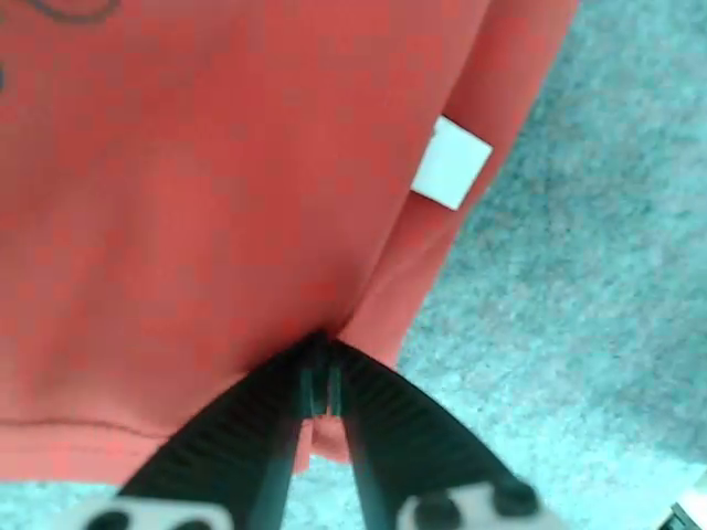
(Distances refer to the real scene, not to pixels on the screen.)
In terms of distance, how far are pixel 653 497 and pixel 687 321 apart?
3.98 inches

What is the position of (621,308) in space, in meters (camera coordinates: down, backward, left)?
(0.013, -0.150, -0.081)

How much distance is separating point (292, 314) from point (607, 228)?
3.37 inches

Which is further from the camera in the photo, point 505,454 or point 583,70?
point 505,454

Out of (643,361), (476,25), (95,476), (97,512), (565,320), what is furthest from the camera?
(643,361)

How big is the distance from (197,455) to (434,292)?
0.219ft

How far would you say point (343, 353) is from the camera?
11.9cm

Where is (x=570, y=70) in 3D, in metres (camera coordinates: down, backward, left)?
(-0.042, -0.107, -0.047)

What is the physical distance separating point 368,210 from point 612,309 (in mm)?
89

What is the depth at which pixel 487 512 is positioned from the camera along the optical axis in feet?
0.24

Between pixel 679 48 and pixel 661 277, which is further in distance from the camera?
pixel 661 277

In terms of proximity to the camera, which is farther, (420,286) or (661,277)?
(661,277)

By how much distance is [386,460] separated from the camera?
0.09 meters

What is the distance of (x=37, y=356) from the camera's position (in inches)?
4.15

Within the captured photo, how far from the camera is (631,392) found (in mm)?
173

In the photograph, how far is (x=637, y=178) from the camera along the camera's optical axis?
4.99 inches

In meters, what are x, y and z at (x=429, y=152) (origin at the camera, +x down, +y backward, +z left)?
(-0.024, -0.105, -0.016)

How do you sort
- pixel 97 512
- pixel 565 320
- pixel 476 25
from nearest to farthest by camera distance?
pixel 97 512, pixel 476 25, pixel 565 320

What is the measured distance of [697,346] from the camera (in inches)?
6.73

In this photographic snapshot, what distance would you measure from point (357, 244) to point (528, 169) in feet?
0.14

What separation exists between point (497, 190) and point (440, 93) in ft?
0.09

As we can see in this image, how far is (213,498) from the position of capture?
3.17 inches

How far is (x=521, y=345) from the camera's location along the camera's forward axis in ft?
0.48
